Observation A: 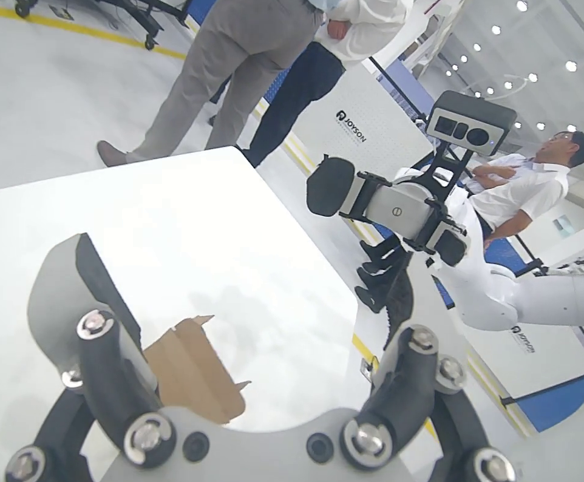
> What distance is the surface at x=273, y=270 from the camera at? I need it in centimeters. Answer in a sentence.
The surface at x=273, y=270 has a depth from the camera of 64 cm.
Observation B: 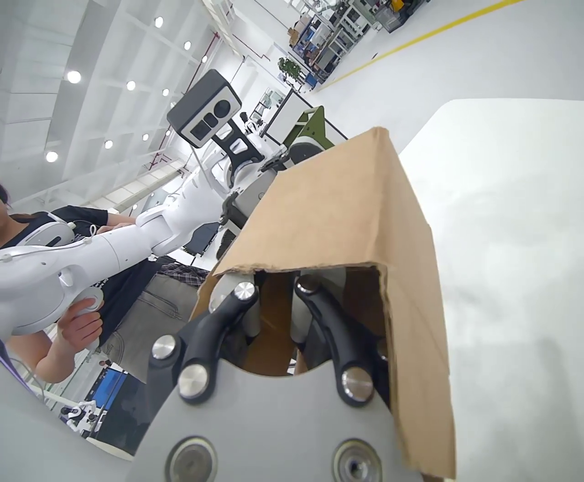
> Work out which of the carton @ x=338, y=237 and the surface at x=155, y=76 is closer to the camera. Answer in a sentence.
Comparing the carton @ x=338, y=237 and the surface at x=155, y=76, the smaller distance from the camera belongs to the carton @ x=338, y=237.
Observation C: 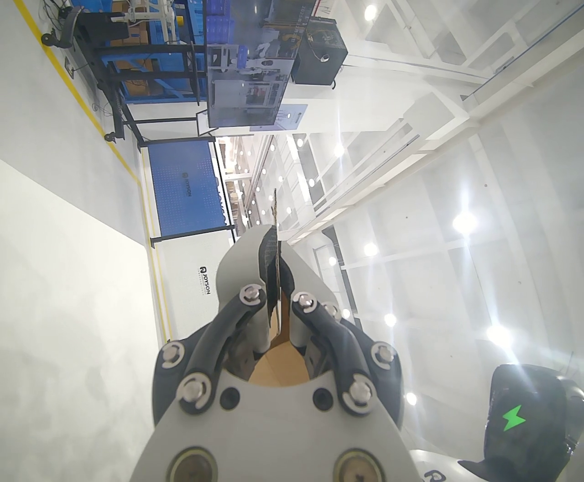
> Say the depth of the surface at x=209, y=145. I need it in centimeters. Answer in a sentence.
From where the picture was taken, the surface at x=209, y=145 is about 351 cm away.
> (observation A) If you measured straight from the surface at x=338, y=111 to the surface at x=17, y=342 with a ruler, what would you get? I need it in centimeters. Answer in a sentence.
The distance of the surface at x=338, y=111 from the surface at x=17, y=342 is about 321 cm.
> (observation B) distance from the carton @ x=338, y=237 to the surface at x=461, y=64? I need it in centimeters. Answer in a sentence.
Going straight from the carton @ x=338, y=237 to the surface at x=461, y=64 covers 183 cm.
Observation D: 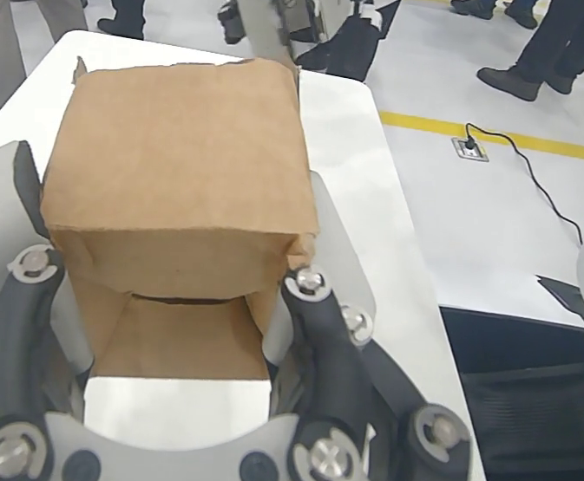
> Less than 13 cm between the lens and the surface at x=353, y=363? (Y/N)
Y
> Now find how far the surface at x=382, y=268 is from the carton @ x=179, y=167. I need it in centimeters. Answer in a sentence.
Going straight from the carton @ x=179, y=167 to the surface at x=382, y=268 covers 46 cm.
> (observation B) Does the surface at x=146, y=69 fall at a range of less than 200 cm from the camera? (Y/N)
N
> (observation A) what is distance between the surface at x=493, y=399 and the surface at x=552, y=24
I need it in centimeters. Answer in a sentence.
The 3D distance between the surface at x=493, y=399 and the surface at x=552, y=24 comes to 545 cm.
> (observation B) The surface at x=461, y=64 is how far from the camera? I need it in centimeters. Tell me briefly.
The surface at x=461, y=64 is at a depth of 121 cm.
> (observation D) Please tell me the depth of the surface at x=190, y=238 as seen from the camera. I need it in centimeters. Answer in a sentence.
The z-distance from the camera to the surface at x=190, y=238 is 9 cm.
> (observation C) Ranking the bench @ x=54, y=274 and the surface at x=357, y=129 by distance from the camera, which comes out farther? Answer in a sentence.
Of the bench @ x=54, y=274 and the surface at x=357, y=129, the one with the larger depth is the surface at x=357, y=129.
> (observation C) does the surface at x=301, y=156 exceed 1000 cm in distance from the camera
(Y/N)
N
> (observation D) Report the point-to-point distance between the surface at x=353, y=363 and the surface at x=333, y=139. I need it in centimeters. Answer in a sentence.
From the surface at x=353, y=363 to the surface at x=333, y=139 it is 63 cm.
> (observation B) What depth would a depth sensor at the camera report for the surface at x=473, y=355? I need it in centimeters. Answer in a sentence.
From where the picture was taken, the surface at x=473, y=355 is about 21 cm away.
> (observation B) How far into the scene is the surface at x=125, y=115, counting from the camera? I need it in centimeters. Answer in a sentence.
The z-distance from the camera to the surface at x=125, y=115 is 401 cm.
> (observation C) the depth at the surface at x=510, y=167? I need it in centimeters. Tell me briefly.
The surface at x=510, y=167 is at a depth of 341 cm.
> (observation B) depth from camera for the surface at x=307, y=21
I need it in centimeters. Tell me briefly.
The surface at x=307, y=21 sits 315 cm from the camera.
